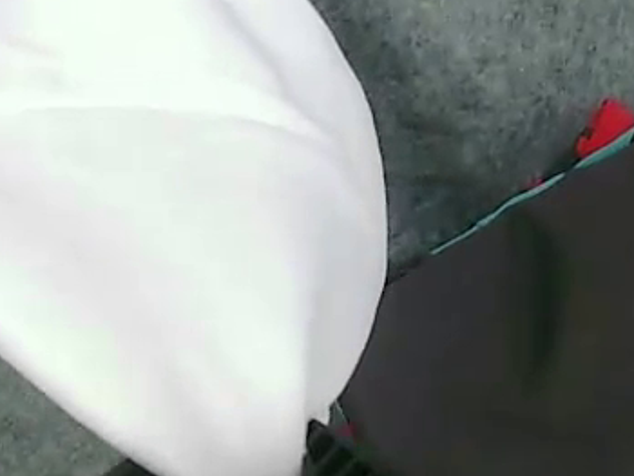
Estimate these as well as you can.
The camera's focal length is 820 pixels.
Give me the depth of the dark shirt seen at (x=613, y=384). (Unit: inches)

10.6 in

Please estimate how far the dark shirt seen at (x=613, y=384) lies from the spot at (x=274, y=418). (Unit: inches)

7.1 in

Of the spot at (x=591, y=393) and the spot at (x=73, y=386), which lies nearer to the camera?

The spot at (x=73, y=386)

depth of the spot at (x=274, y=418)
(Unit: inches)

4.8 in

